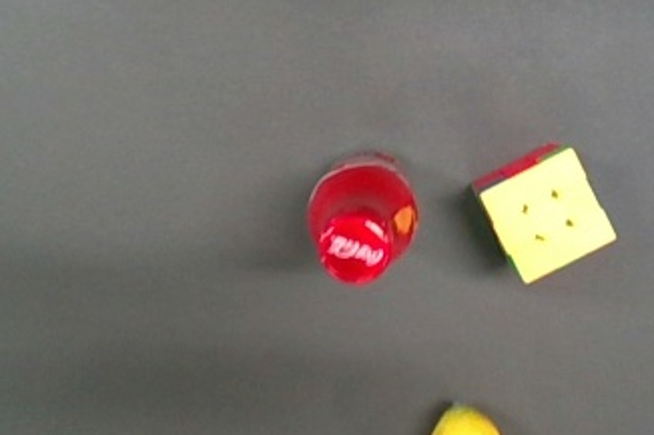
**The bottle at [360, 213] is how far from the camera?**
Roughly 30.0 centimeters.

**How wide does the puzzle cube at [538, 199] measure?**
Something like 5.7 centimeters.

